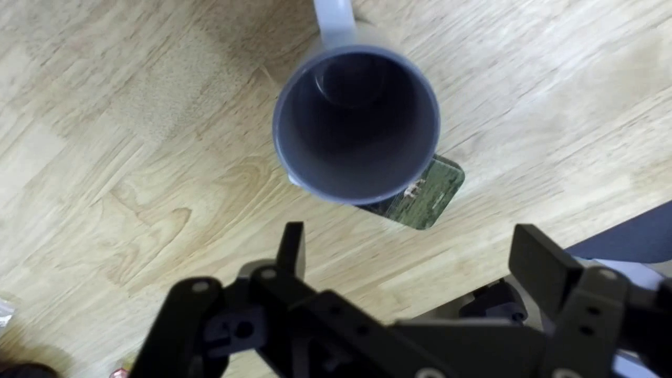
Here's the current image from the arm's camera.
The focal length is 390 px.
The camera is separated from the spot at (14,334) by 48.4 cm.
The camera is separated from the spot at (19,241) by 40.0 cm.
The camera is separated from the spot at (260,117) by 32.5 cm.
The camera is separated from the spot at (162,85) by 31.1 cm.
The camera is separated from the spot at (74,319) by 46.8 cm.
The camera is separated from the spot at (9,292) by 44.3 cm.
